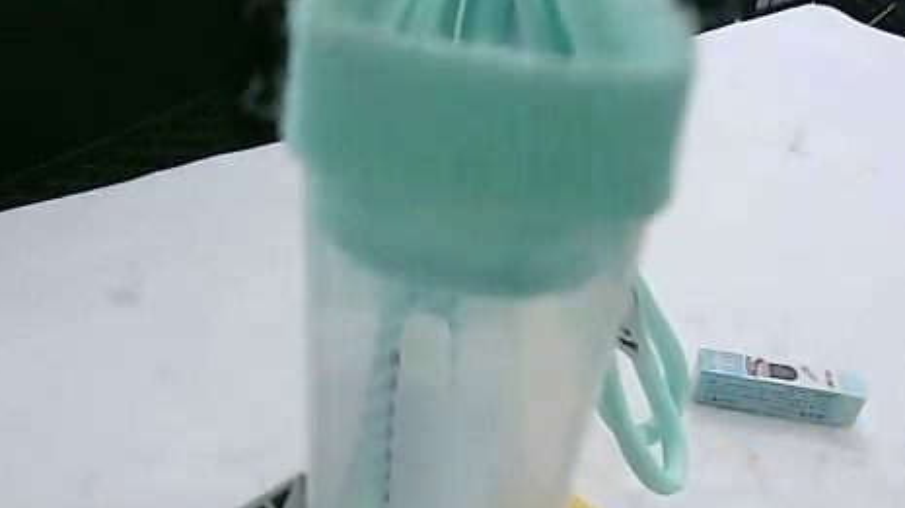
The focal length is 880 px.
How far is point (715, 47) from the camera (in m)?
0.56
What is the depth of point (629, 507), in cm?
28.9
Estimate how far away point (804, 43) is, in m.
0.57
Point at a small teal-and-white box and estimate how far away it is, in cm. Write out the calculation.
Pixel: (738, 382)
Opposite edges: (775, 414), (784, 363)
Span in the image = √((784 − 775)² + (414 − 363)²) = 52 px
True span ≈ 1.9 cm
Depth = focal length × true span / span in the image = 880 × 1.9 / 52 = 32.2 cm
